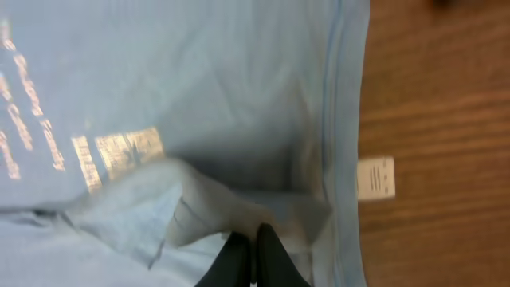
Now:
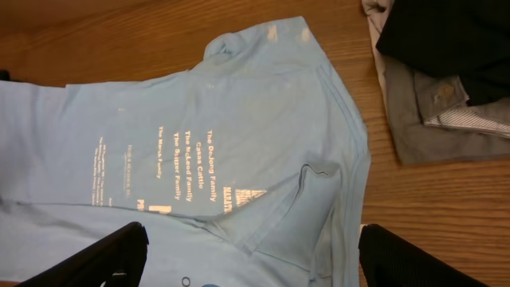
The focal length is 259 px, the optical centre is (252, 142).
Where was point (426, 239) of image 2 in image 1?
[495, 168]
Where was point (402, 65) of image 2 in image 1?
out of view
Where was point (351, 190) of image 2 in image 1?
[331, 95]
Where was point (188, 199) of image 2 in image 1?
[14, 176]
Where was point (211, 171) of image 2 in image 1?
[38, 112]
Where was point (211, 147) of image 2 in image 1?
[20, 59]
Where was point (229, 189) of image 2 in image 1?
[83, 140]
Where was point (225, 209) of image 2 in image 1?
[88, 181]
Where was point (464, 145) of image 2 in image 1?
out of view
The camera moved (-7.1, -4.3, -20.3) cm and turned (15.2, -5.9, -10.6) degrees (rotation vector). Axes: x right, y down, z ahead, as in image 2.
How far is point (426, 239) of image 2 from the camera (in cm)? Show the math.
Match in image 1: (495, 168)
Lens distortion: small
With the camera's turn undone = (495, 168) rotated by (-15.2, 5.9, 10.6) degrees = (561, 308)
Disparity in x = 561 - 426 = 135 px
Pixels from centre = 561 - 252 = 309 px
Depth = (focal length · move right - pixels from centre · move ahead) / disparity = (259 · (-7.1) - 309 · (-20.3)) / 135 = (-1838.9 - (-6272.7)) / 135 = 4433.8 / 135 = 32.8 cm
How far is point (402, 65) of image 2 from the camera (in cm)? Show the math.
Match in image 1: out of view, so can't triangulate
Depth ≈ 31.0 cm
